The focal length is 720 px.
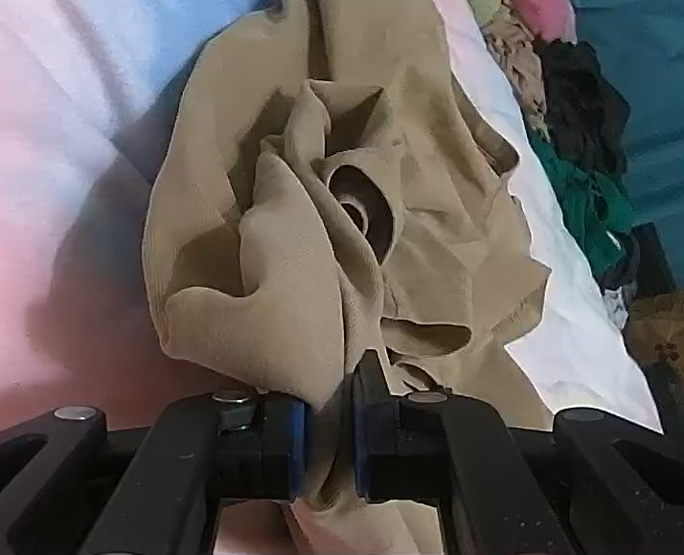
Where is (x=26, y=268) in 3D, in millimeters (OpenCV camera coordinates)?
(-83, -1, 178)

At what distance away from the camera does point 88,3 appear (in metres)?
0.213

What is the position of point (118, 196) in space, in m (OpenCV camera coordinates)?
(-0.068, -0.024, 0.210)

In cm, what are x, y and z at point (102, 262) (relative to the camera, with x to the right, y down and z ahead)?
(-6.9, -0.3, 19.9)

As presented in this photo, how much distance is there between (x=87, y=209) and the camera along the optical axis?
0.199m

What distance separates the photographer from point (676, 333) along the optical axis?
1835mm

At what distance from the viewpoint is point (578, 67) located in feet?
4.730

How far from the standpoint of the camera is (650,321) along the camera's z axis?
1897 mm

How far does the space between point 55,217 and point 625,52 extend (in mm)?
1785

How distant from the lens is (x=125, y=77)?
22.3 centimetres

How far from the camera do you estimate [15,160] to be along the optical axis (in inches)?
7.09

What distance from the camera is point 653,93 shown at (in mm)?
1736

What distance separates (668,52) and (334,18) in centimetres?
163.7

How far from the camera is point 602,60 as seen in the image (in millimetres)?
1712
